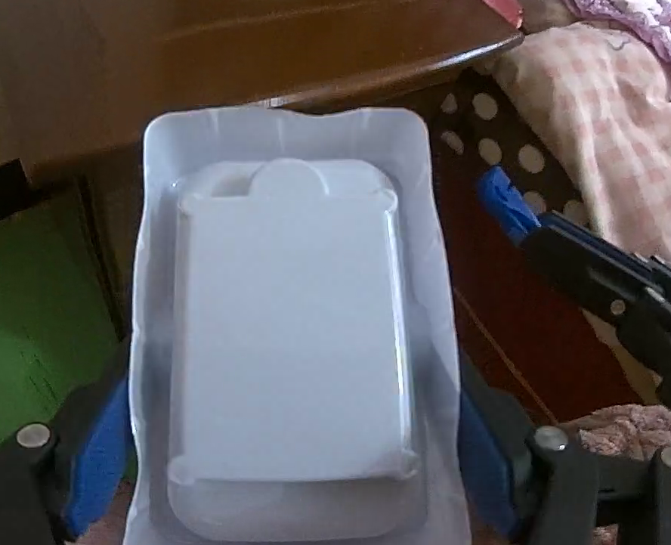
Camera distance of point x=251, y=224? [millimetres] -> 111 millimetres
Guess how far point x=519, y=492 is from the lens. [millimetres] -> 75 millimetres
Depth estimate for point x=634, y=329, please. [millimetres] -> 117 millimetres
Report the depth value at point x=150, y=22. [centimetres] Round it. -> 26 centimetres
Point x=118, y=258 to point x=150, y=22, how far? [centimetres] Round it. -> 18 centimetres
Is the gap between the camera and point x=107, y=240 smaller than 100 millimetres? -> nope
